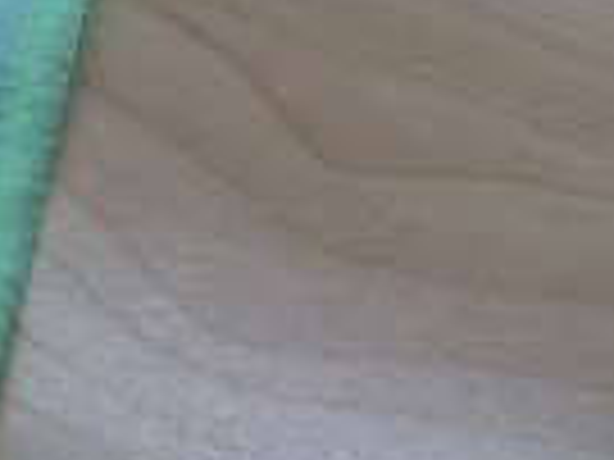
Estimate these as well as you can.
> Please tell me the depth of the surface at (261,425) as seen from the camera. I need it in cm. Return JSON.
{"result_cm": 10.3}
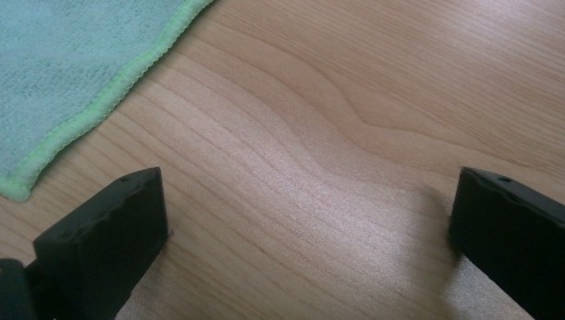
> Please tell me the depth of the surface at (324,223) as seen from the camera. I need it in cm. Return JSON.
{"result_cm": 10.0}
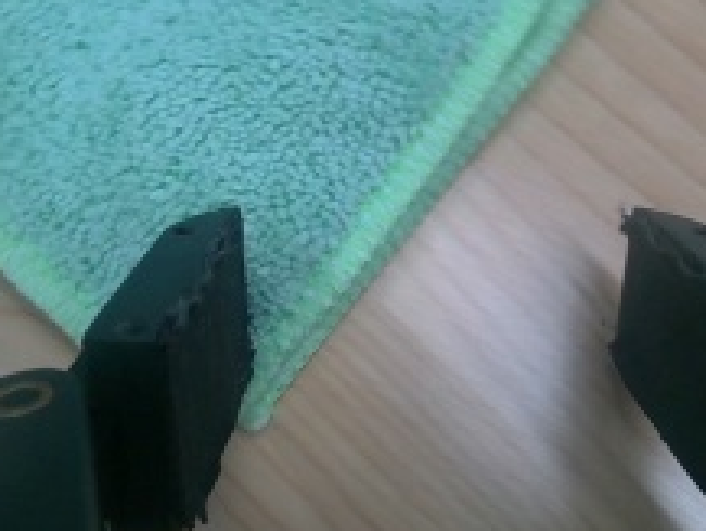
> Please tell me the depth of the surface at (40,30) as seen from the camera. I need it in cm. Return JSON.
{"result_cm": 11.2}
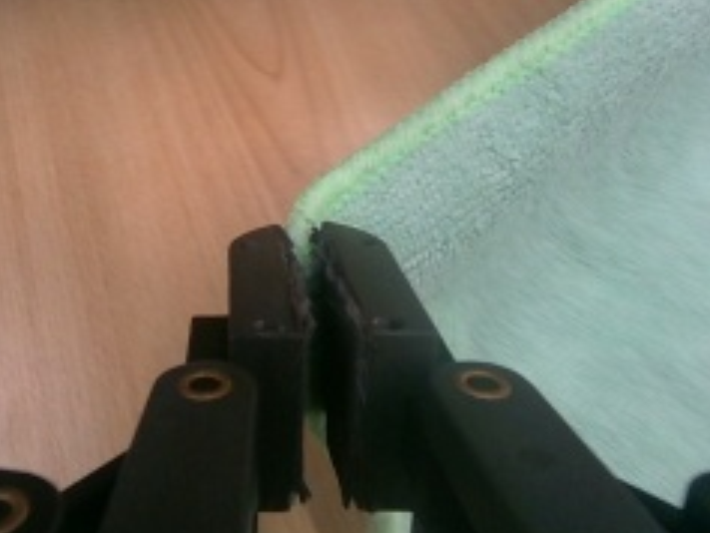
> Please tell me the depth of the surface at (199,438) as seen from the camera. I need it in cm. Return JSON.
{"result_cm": 6.2}
